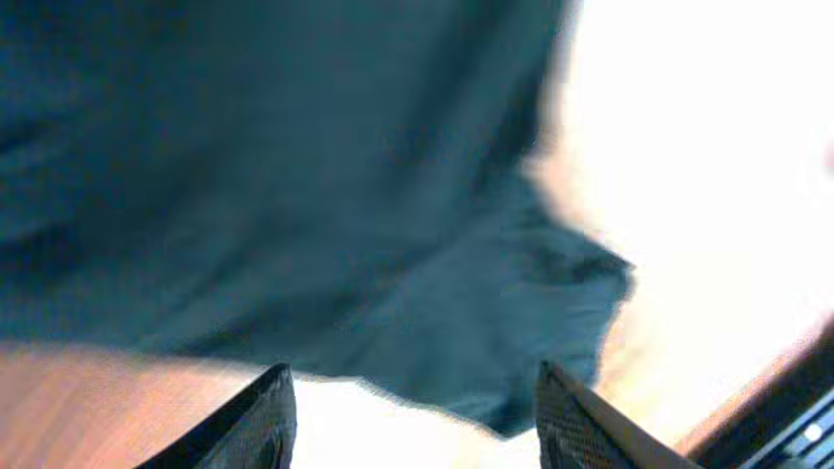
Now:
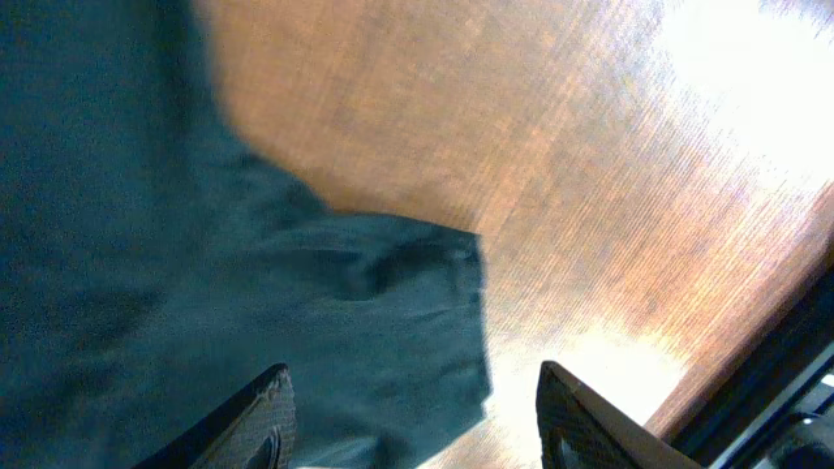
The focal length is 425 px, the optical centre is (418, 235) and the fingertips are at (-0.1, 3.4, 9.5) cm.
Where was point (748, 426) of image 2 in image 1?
[750, 459]
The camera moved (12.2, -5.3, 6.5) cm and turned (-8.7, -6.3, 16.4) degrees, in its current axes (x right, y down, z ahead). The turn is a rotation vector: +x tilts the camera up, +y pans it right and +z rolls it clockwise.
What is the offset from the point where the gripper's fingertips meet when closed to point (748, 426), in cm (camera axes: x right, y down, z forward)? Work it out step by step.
In image 1: (750, 459)
Lens distortion: small
With the camera's turn undone = (750, 459) rotated by (8.7, 6.3, -16.4) degrees = (857, 290)
Disparity in y = 290 - 426 = -136 px
Pixels from centre = 290 - 235 = 55 px
Depth = (focal length * move down - pixels from centre * move ahead) / disparity = (425 * (-5.3) - 55 * 6.5) / (-136) = (-2252.5 - 357.5) / (-136) = -2610 / (-136) = 19.2 cm
Right of the camera ≈ 15.1 cm
Down from the camera ≈ 8.8 cm
Offset = (right, down, depth) - fingertips = (15.1, 8.8, 19.2) - (-0.1, 3.4, 9.5) = (15.2, 5.4, 9.7) cm
Is that point where the fingertips would close? no
